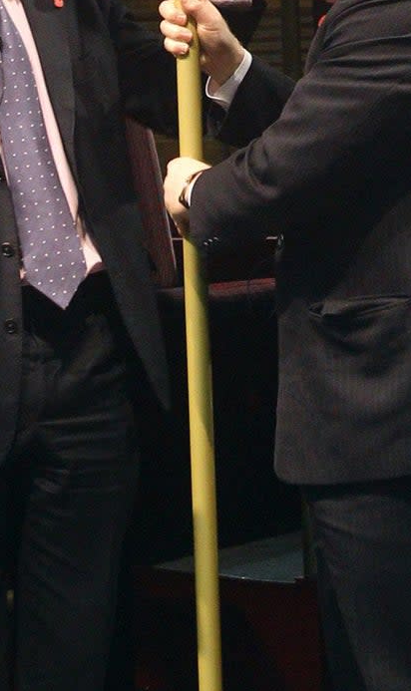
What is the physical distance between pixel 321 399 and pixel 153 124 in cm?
65

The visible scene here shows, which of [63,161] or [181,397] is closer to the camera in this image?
[63,161]

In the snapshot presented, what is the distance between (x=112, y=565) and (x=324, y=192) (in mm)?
745

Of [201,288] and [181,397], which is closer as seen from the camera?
[201,288]

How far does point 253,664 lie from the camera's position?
4307 millimetres

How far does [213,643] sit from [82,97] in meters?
0.82

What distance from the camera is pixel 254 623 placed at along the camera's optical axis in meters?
4.31

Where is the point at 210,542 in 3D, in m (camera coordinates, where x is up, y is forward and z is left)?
(-0.27, 3.02, -0.01)

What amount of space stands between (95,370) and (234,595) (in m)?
1.16

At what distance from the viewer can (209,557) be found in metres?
3.02

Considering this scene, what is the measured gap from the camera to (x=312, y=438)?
118 inches

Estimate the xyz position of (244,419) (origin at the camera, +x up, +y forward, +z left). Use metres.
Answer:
(-0.15, 4.66, -0.08)

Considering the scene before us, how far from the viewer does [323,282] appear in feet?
9.77

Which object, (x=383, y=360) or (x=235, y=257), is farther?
(x=235, y=257)

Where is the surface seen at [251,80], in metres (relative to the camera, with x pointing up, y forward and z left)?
(0.38, 3.22, -0.07)

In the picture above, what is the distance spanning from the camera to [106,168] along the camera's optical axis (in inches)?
129

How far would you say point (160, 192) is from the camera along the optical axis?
3698mm

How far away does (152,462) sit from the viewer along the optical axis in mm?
4577

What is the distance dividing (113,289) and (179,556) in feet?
4.65

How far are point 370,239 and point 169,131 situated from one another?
597 millimetres

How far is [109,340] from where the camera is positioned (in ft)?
10.8
